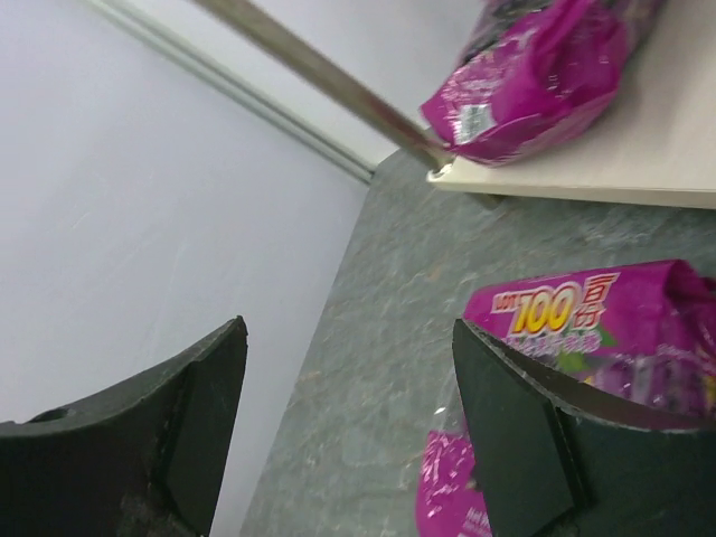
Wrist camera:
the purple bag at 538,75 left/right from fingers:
Right: 8 cm
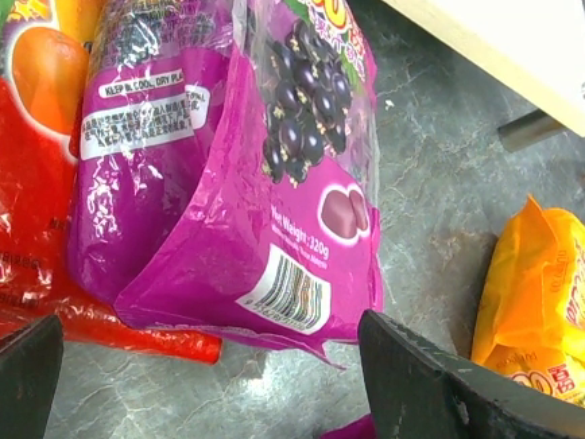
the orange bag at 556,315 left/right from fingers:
Right: 19 cm
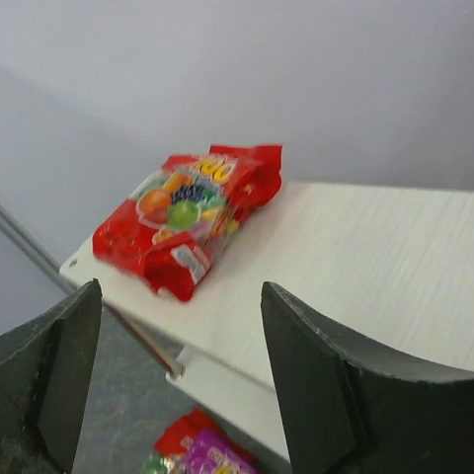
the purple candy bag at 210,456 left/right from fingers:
Right: 3 cm
